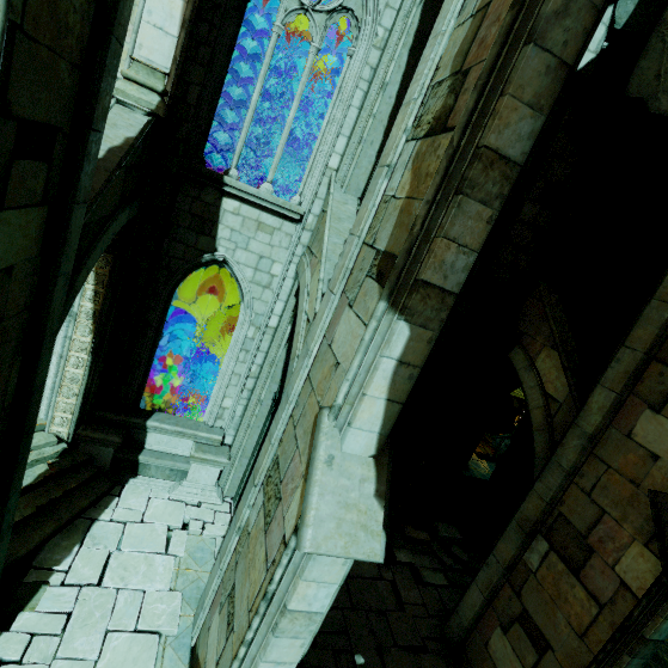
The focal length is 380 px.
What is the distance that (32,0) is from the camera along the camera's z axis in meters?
2.74

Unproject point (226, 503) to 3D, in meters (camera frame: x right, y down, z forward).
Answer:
(-2.83, 4.41, 10.23)

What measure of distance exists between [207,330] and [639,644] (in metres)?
17.5

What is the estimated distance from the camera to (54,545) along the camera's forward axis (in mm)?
7623

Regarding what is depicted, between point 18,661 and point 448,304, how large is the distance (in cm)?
821

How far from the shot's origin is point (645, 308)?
23.5 ft

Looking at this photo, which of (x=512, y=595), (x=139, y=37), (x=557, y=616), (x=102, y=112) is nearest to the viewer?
(x=102, y=112)

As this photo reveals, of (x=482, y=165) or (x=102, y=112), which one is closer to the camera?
(x=482, y=165)

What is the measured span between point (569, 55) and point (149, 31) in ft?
22.7

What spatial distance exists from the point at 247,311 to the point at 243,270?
1.00 meters

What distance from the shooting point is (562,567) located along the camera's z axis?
742 cm

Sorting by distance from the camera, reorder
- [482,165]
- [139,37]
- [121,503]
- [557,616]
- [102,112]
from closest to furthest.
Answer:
[482,165] → [102,112] → [139,37] → [557,616] → [121,503]

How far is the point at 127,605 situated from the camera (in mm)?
7245

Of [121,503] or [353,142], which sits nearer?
[353,142]

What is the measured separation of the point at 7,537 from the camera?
19.9ft

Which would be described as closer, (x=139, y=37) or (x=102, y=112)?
(x=102, y=112)

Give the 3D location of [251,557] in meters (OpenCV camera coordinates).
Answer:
(-1.17, 3.14, 5.56)

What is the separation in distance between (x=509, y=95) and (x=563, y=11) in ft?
2.35

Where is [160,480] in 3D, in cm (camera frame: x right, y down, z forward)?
(-442, 371, 988)

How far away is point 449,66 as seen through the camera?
409 centimetres

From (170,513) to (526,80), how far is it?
10421 millimetres

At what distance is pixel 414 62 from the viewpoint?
7424 mm

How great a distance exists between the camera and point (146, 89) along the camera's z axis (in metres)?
6.72
